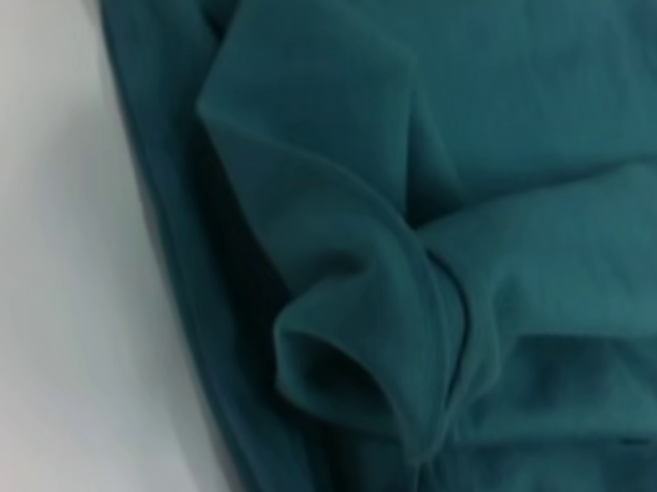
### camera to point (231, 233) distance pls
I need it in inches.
8.1in

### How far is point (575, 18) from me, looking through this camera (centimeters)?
33.8cm

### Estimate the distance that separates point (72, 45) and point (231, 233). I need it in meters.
0.063m

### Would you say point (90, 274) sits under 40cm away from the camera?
yes

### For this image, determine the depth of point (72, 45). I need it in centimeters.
21.3cm

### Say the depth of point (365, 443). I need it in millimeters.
201mm

